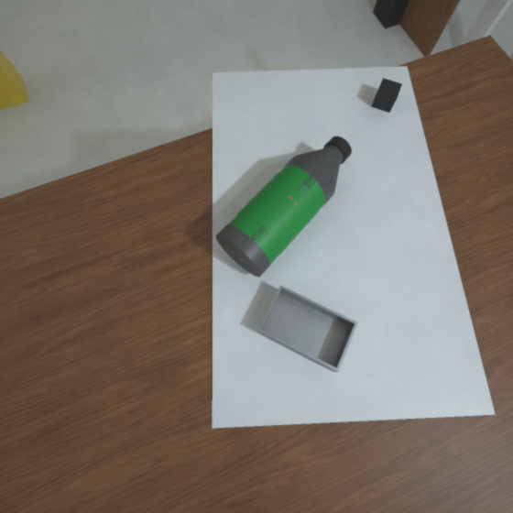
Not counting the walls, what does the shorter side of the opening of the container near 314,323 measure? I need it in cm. Around 4.7 cm.
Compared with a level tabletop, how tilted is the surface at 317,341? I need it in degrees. Around 0°.
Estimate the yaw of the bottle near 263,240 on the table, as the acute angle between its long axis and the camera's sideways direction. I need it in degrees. Around 49°.
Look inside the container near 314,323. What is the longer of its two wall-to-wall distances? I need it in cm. Around 8.0 cm.
